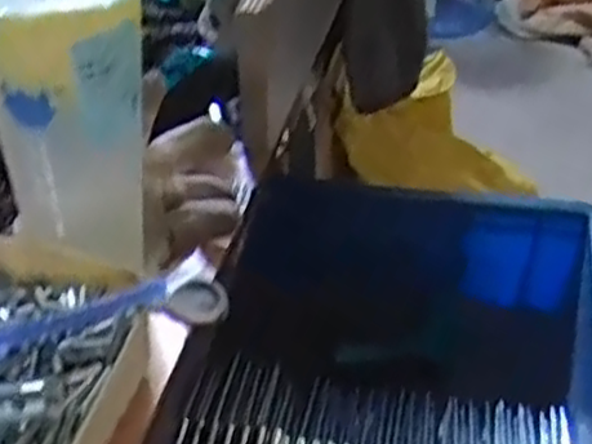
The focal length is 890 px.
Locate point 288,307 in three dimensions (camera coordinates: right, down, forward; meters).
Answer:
(-0.007, 0.081, 0.841)

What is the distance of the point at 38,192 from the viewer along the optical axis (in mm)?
440

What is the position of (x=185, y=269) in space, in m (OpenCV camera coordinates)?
(-0.052, 0.022, 0.414)

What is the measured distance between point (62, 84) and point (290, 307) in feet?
1.57

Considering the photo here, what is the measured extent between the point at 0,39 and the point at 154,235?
6.71 inches

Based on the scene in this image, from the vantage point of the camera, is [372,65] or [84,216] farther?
[372,65]

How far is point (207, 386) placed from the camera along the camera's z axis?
741 millimetres

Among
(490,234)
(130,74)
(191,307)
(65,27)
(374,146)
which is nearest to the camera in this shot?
(65,27)

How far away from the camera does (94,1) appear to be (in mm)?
379

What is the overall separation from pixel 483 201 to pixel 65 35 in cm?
47.4

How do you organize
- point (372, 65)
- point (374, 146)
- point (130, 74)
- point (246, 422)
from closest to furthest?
point (130, 74) → point (246, 422) → point (372, 65) → point (374, 146)

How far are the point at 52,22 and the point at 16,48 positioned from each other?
0.02m

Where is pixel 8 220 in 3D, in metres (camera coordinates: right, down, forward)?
(-0.154, -0.001, 0.476)

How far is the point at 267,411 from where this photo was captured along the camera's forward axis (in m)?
0.72

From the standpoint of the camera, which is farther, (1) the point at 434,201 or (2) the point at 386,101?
(2) the point at 386,101

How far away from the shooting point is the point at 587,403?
0.74 meters

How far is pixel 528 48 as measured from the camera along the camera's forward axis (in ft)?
5.99

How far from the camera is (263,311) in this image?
0.85m

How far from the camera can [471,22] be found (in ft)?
7.90

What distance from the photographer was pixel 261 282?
0.83m

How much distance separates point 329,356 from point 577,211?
0.27m

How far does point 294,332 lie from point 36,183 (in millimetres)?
454

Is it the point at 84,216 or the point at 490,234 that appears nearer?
the point at 84,216
